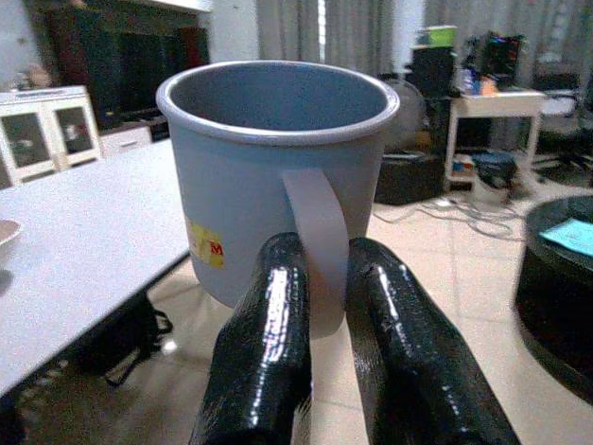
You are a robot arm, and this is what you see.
Q1. Depth estimate for the spot at (305, 259), please. (in millimeters)
A1. 87 mm.

Q2. Need depth of the cup at (276, 178) from the camera. (in millimeters)
A2. 105 mm.

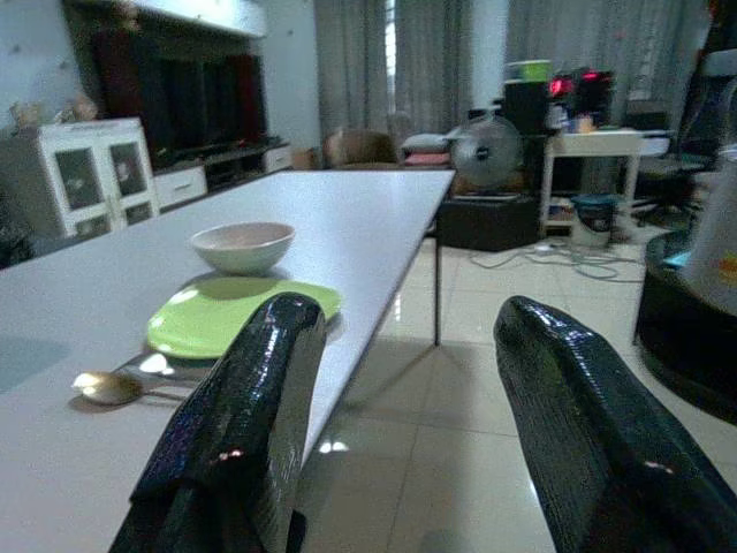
Q3. Depth estimate for the spot at (659, 407), please. (in millimeters)
A3. 65 mm.

Q4. Need depth of the spot at (561, 368) from the camera. (in millimeters)
A4. 73 mm.

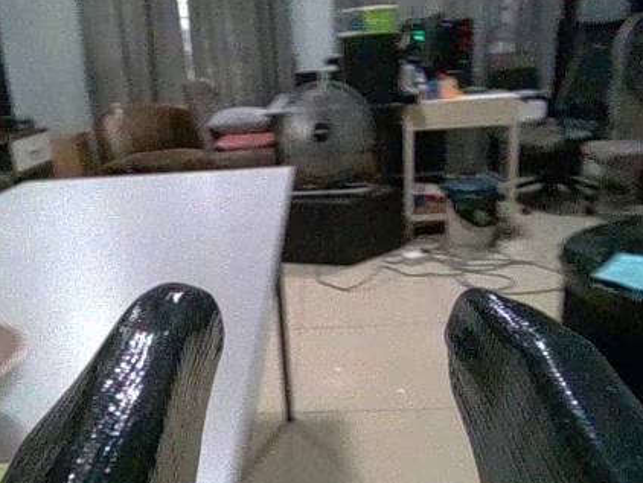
Q5. Depth estimate for the spot at (264, 265), please. (in millimeters)
A5. 737 mm.

Q6. Need depth of the spot at (243, 211) from the camera. (in millimeters)
A6. 975 mm.

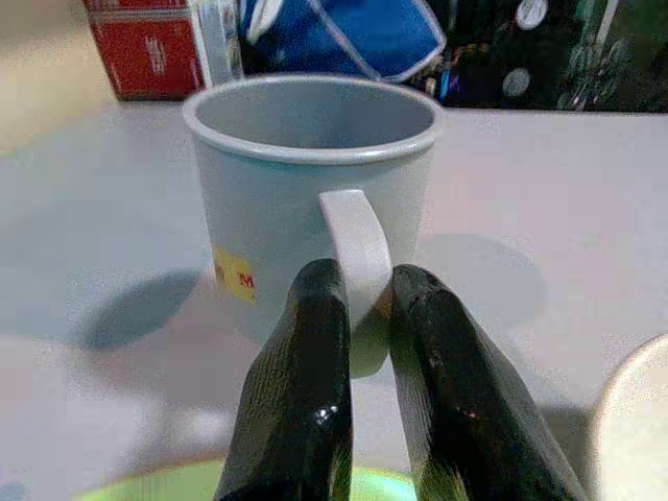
Q7. Depth estimate for the mug at (313, 199), please. (in millimeters)
A7. 111 mm.

Q8. Need depth of the spot at (323, 90) from the camera. (in millimeters)
A8. 177 mm.

